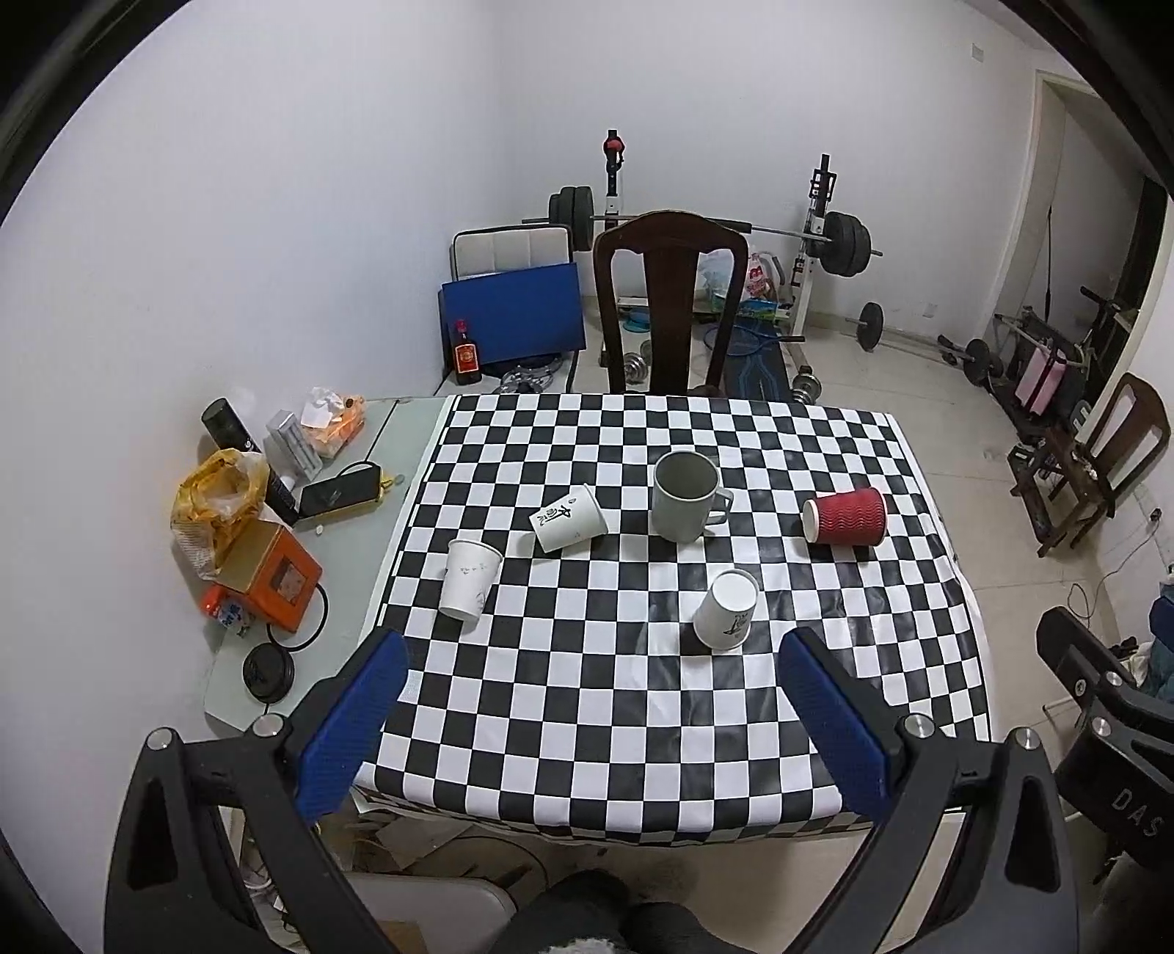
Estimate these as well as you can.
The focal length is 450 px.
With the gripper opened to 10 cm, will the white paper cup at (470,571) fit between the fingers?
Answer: Yes.
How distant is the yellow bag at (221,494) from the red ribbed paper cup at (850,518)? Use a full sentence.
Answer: The distance separating the red ribbed paper cup at (850,518) and the yellow bag at (221,494) is roughly 85.7 cm.
